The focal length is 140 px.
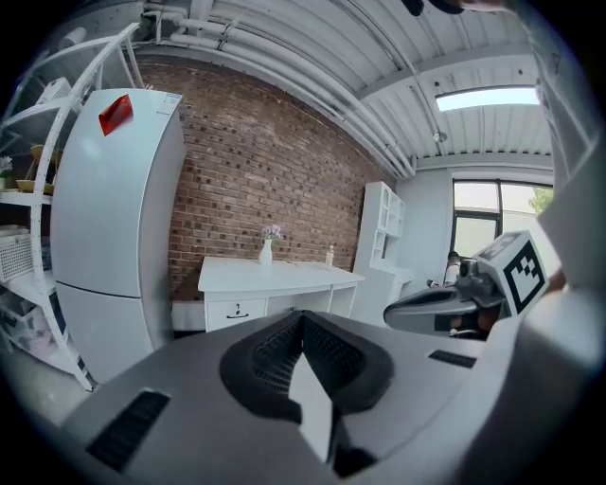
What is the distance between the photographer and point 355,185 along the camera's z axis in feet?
6.244

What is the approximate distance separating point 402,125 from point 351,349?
2.882 metres

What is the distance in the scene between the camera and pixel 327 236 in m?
1.698

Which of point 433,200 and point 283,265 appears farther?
point 433,200

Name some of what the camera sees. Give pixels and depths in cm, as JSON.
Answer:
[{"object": "desk", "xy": [285, 276], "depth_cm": 92.3}]

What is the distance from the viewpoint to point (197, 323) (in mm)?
947

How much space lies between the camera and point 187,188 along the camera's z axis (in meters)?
0.853

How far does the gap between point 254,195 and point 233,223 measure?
0.962ft

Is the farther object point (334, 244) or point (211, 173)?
point (334, 244)

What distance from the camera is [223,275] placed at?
2.358ft

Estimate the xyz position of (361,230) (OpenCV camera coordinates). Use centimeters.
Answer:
(81.8, -17.6, 194.1)

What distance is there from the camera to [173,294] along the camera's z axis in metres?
0.864

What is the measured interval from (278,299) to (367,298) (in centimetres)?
116.8

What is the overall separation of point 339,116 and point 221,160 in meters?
1.472

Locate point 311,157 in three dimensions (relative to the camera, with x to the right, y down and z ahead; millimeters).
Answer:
(83, -934, 1427)

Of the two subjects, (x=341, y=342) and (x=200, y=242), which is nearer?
(x=341, y=342)

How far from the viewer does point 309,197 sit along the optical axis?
4.852ft

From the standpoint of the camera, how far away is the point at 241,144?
1.021 metres
